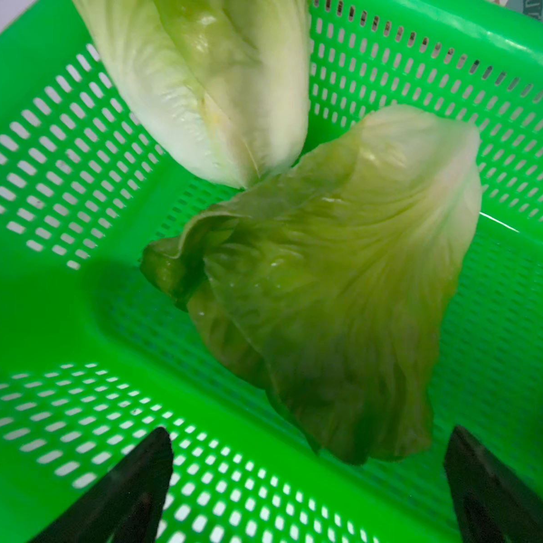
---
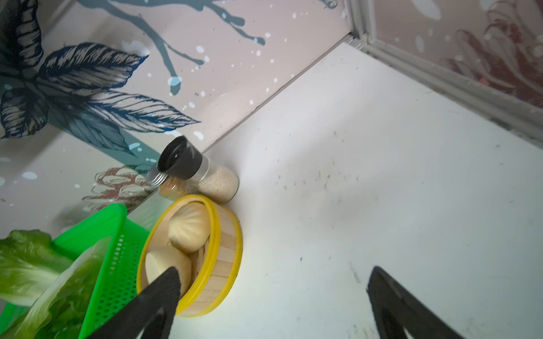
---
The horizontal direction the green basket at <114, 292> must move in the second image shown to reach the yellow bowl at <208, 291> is right.
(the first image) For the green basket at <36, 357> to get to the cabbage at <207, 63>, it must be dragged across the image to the right.
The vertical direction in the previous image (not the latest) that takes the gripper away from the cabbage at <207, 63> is down.
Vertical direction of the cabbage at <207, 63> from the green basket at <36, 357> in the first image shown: up
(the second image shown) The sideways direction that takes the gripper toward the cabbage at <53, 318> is left.
